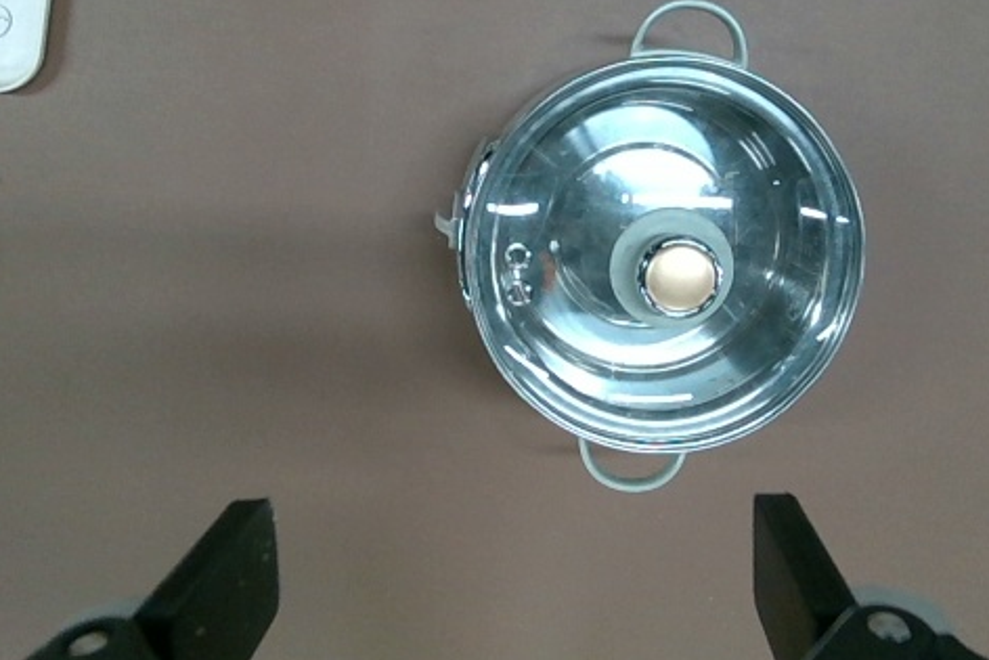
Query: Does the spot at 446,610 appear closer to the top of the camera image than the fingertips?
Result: No.
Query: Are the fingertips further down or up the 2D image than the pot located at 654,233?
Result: Down.
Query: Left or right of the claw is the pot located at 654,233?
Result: Right.
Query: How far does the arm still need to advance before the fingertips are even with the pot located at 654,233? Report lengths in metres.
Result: 0.292 metres.
